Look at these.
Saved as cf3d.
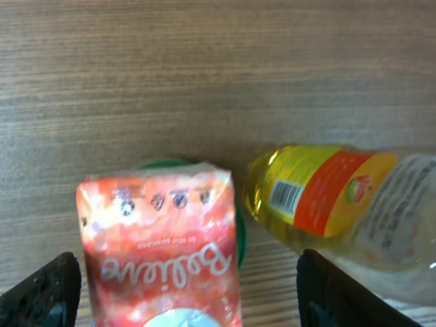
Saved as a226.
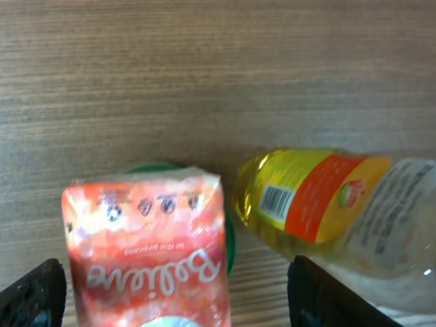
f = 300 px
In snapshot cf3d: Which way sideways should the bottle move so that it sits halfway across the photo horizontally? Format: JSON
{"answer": "left"}
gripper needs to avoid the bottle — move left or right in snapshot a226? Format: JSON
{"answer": "left"}
